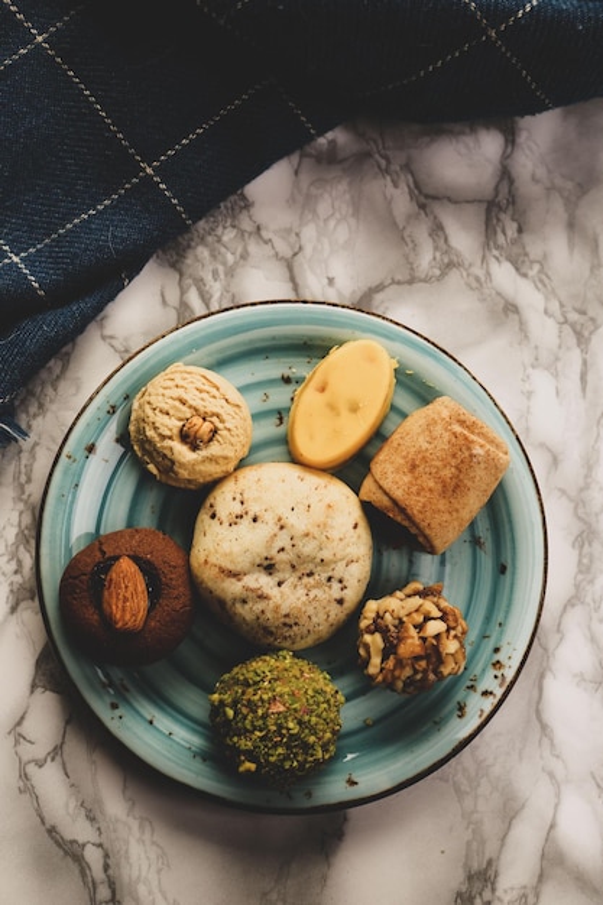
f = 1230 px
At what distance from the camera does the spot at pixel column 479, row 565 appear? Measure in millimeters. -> Roughly 458 millimeters
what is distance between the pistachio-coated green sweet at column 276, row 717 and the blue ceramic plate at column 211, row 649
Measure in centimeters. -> Roughly 5.2 centimeters
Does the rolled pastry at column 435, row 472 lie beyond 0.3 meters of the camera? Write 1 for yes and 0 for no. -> 1
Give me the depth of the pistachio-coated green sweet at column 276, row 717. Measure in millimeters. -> Roughly 408 millimeters
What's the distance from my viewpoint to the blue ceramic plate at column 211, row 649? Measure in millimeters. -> Roughly 450 millimeters
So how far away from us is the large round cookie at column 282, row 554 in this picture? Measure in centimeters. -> Roughly 43.6 centimeters
